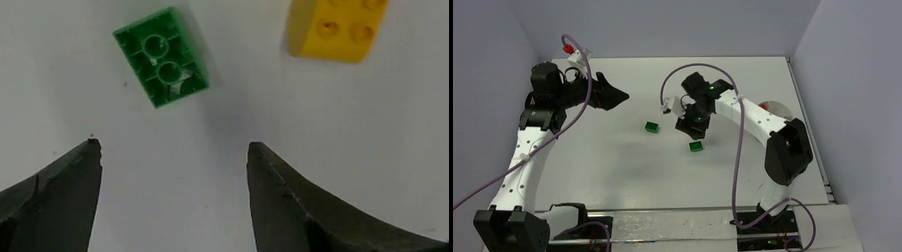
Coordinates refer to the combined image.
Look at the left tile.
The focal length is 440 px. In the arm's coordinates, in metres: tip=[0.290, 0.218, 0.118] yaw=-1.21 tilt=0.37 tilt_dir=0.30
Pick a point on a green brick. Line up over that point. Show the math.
Green brick: at (162, 56)
Spot straight below the gripper: (176, 50)
Offset right in the picture ~ -0.007 m
Offset up in the picture ~ -0.002 m
Picture right, in the arm's axes = (cos(yaw), sin(yaw)) = (cos(-1.21), sin(-1.21)) = (0.353, -0.936)
Picture up, in the arm's axes = (-sin(yaw), cos(yaw)) = (0.936, 0.353)
Move = offset right * picture right + offset up * picture up = -0.007 * (0.353, -0.936) + (-0.002) * (0.936, 0.353) = (-0.004, 0.006) m
Goal = tip + move = (0.290, 0.218) + (-0.004, 0.006) = (0.286, 0.224) m
Length of the move = sqrt((-0.004)**2 + 0.006**2) = 0.007 m
Lined up before the move (within 0.02 m)? 0.007 < 0.02, so yes
